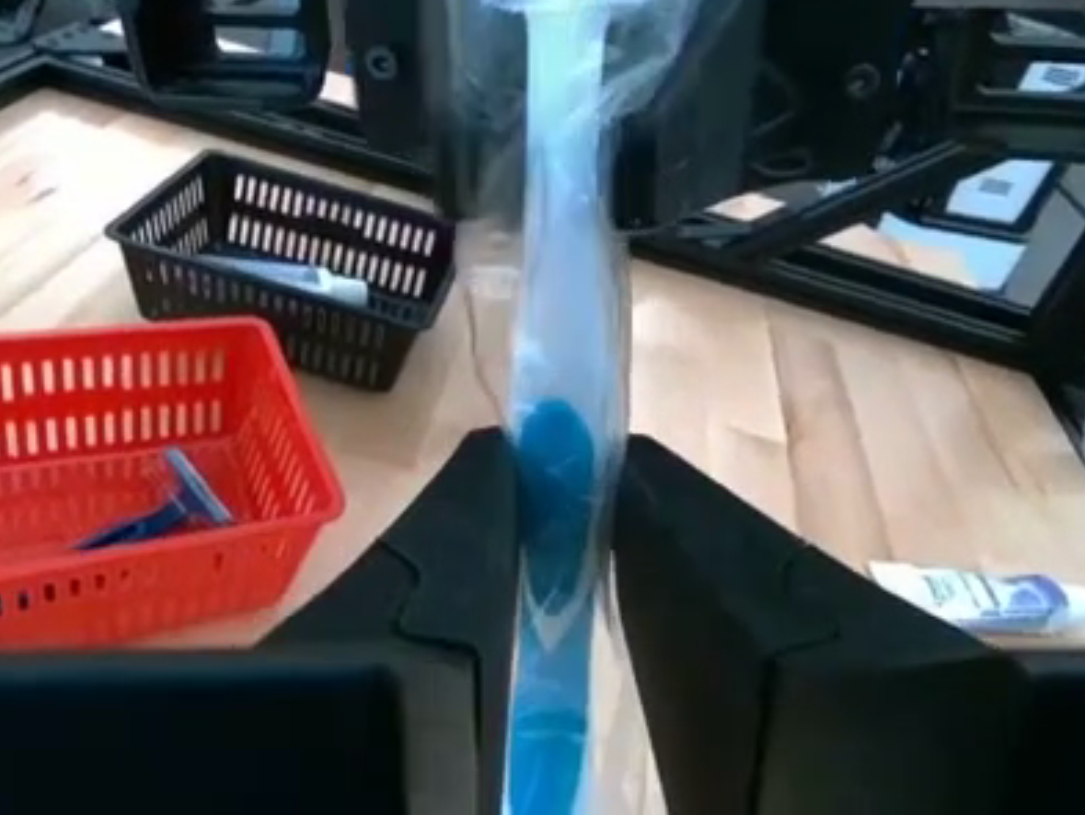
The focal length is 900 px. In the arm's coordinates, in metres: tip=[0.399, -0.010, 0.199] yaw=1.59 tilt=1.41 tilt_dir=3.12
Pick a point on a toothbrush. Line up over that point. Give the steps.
Toothbrush: at (556, 236)
Going straight down, the gripper lands at: (567, 482)
Gap right in the image ≈ -0.010 m
Gap up in the image ≈ 0.002 m
Image right, in the arm's axes = (cos(yaw), sin(yaw)) = (cos(1.59), sin(1.59)) = (-0.019, 1.000)
Image up, in the arm's axes = (-sin(yaw), cos(yaw)) = (-1.000, -0.019)
Move = gap right × image right + gap up × image up = -0.010 × (-0.019, 1.000) + 0.002 × (-1.000, -0.019) = (-0.002, -0.010) m
Target = tip + move = (0.399, -0.010) + (-0.002, -0.010) = (0.397, -0.020) m
Length of the move = √((-0.002)² + (-0.010)²) = 0.010 m
Lined up to begin with (within 0.02 m)? 0.010 < 0.02, so yes
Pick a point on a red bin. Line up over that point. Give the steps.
Red bin: at (37, 484)
Going straight down, the gripper lands at: (567, 482)
Gap right in the image ≈ -0.140 m
Gap up in the image ≈ 0.180 m
Image right, in the arm's axes = (cos(yaw), sin(yaw)) = (cos(1.59), sin(1.59)) = (-0.019, 1.000)
Image up, in the arm's axes = (-sin(yaw), cos(yaw)) = (-1.000, -0.019)
Move = gap right × image right + gap up × image up = -0.140 × (-0.019, 1.000) + 0.180 × (-1.000, -0.019) = (-0.177, -0.143) m
Target = tip + move = (0.399, -0.010) + (-0.177, -0.143) = (0.222, -0.153) m
Length of the move = √((-0.177)² + (-0.143)²) = 0.228 m
Lined up to begin with (within 0.02 m)? 0.228 ≥ 0.02, so no
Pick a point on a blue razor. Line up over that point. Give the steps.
Blue razor: at (191, 493)
Going straight down, the gripper lands at: (567, 482)
Gap right in the image ≈ -0.081 m
Gap up in the image ≈ 0.174 m
Image right, in the arm's axes = (cos(yaw), sin(yaw)) = (cos(1.59), sin(1.59)) = (-0.019, 1.000)
Image up, in the arm's axes = (-sin(yaw), cos(yaw)) = (-1.000, -0.019)
Move = gap right × image right + gap up × image up = -0.081 × (-0.019, 1.000) + 0.174 × (-1.000, -0.019) = (-0.172, -0.084) m
Target = tip + move = (0.399, -0.010) + (-0.172, -0.084) = (0.227, -0.094) m
Length of the move = √((-0.172)² + (-0.084)²) = 0.191 m
Lined up to begin with (within 0.02 m)? 0.191 ≥ 0.02, so no
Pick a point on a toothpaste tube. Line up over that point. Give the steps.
Toothpaste tube: at (989, 600)
Going straight down, the gripper lands at: (567, 482)
Gap right in the image ≈ 0.263 m
Gap up in the image ≈ 0.199 m (as if seen from straight overhead; perspective puts the point's pixel below the landing spot)
Image right, in the arm's axes = (cos(yaw), sin(yaw)) = (cos(1.59), sin(1.59)) = (-0.019, 1.000)
Image up, in the arm's axes = (-sin(yaw), cos(yaw)) = (-1.000, -0.019)
Move = gap right × image right + gap up × image up = 0.263 × (-0.019, 1.000) + 0.199 × (-1.000, -0.019) = (-0.204, 0.259) m
Target = tip + move = (0.399, -0.010) + (-0.204, 0.259) = (0.195, 0.249) m
Length of the move = √((-0.204)² + 0.259²) = 0.330 m
Lined up to begin with (within 0.02 m)? 0.330 ≥ 0.02, so no
